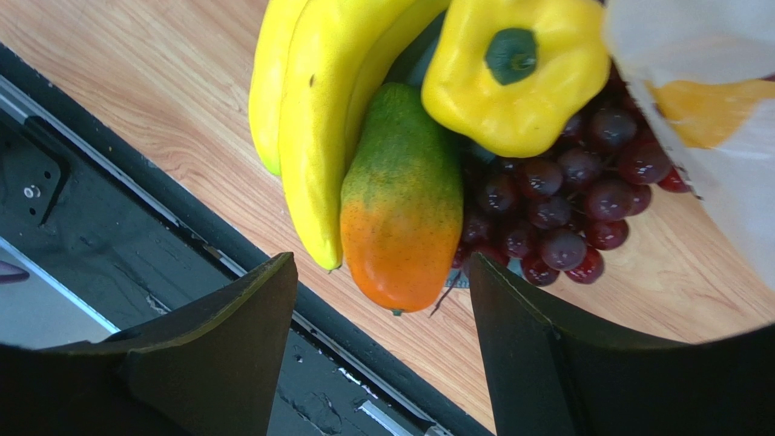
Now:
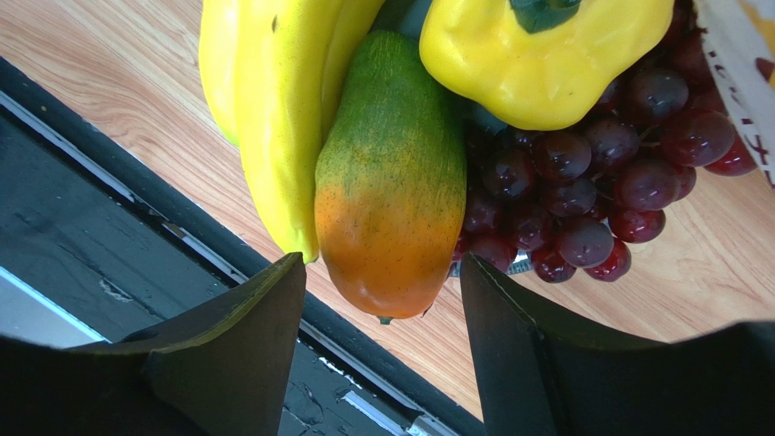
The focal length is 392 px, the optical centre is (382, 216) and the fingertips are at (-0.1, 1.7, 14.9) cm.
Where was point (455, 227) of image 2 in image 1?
[453, 236]
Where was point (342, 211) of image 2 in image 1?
[363, 221]
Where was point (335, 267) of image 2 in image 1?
[356, 267]
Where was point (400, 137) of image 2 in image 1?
[408, 164]
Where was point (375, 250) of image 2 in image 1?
[389, 251]
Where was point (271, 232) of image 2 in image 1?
[305, 243]
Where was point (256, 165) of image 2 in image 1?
[294, 187]
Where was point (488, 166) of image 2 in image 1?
[480, 187]
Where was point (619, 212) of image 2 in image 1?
[590, 224]
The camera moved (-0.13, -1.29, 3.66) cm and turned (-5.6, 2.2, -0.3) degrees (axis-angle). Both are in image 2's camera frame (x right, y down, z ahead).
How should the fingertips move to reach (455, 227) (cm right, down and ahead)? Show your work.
Same point in image 1: (453, 236)
Lens distortion: small
Without the rotation = (453, 236) rotated by (5.6, -2.2, 0.3) degrees = (438, 198)
Parallax in y = 198 - 227 = -29 px
Pixels from centre = 198 - 216 = -18 px
Depth = (focal length * move down - pixels from centre * move ahead) / parallax = (392 * (-1.29) - (-18) * 3.66) / (-29) = (-505.68 - (-65.88)) / (-29) = -439.8 / (-29) = 15.2 cm
Right of the camera = (x - centre x) * depth / focal length = (455 - 382) * 15.2 / 392 = 2.8 cm
Down from the camera = (y - centre y) * depth / focal length = (227 - 216) * 15.2 / 392 = 0.4 cm
Offset = (right, down, depth) - fingertips = (2.8, 0.4, 15.2) - (-0.1, 1.7, 14.9) = (2.9, -1.3, 0.3) cm
Between the fingers? maybe
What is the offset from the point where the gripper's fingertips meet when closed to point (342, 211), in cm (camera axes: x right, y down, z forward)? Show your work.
Same point in image 1: (363, 221)
Lens distortion: small
Without the rotation = (363, 221) rotated by (5.6, -2.2, 0.3) degrees = (348, 182)
Parallax in y = 182 - 211 = -29 px
Pixels from centre = 182 - 216 = -34 px
Depth = (focal length * move down - pixels from centre * move ahead) / parallax = (392 * (-1.29) - (-34) * 3.66) / (-29) = (-505.68 - (-124.44)) / (-29) = -381.24 / (-29) = 13.1 cm
Right of the camera = (x - centre x) * depth / focal length = (342 - 382) * 13.1 / 392 = -1.3 cm
Down from the camera = (y - centre y) * depth / focal length = (211 - 216) * 13.1 / 392 = -0.2 cm
Offset = (right, down, depth) - fingertips = (-1.3, -0.2, 13.1) - (-0.1, 1.7, 14.9) = (-1.2, -1.9, -1.8) cm
Between the fingers? no
